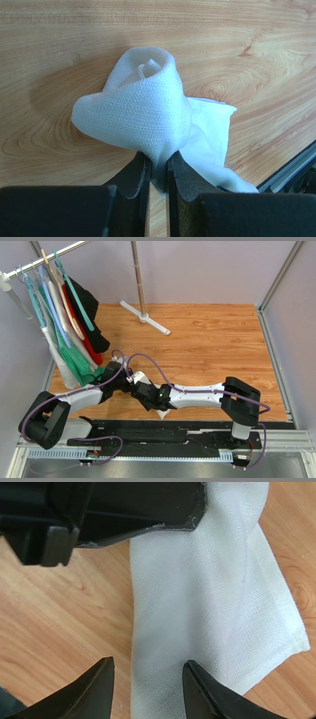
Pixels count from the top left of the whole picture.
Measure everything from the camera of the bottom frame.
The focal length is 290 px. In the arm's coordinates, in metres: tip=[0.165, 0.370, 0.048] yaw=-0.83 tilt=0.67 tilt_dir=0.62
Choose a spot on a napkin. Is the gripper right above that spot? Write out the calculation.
Napkin: at (204, 606)
Going straight down, the gripper lands at: (144, 649)
Error right in the picture ≈ 0.036 m
Error up in the picture ≈ 0.026 m
Picture right, in the arm's axes = (cos(yaw), sin(yaw)) = (cos(-0.83), sin(-0.83)) = (0.675, -0.738)
Picture up, in the arm's axes = (-sin(yaw), cos(yaw)) = (0.738, 0.675)
Move = error right * picture right + error up * picture up = 0.036 * (0.675, -0.738) + 0.026 * (0.738, 0.675) = (0.043, -0.009) m
Goal = tip + move = (0.165, 0.370) + (0.043, -0.009) = (0.208, 0.361) m
Distance to move = sqrt(0.043^2 + (-0.009)^2) = 0.044 m
Lined up (within 0.02 m)? 0.044 >= 0.02, so no
